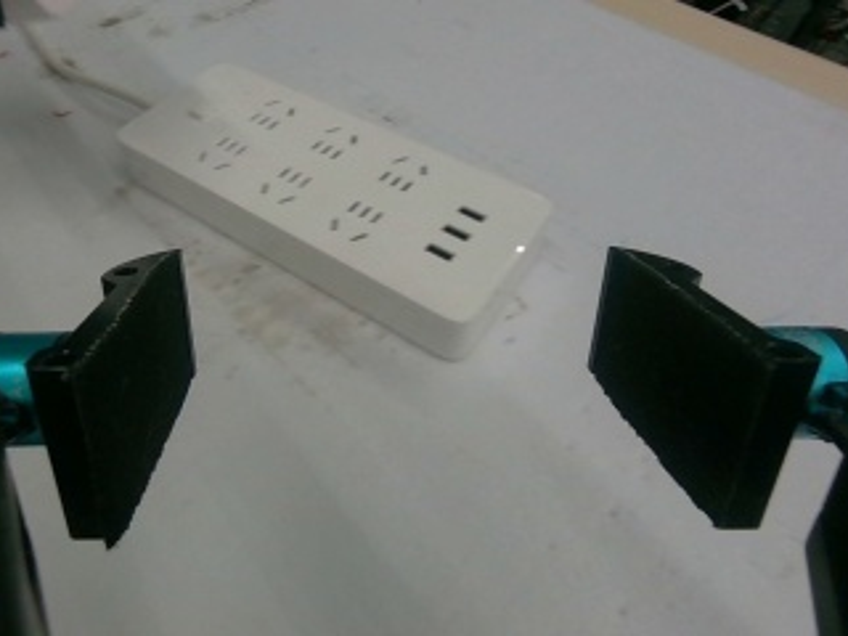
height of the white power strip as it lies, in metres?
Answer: About 0.030m
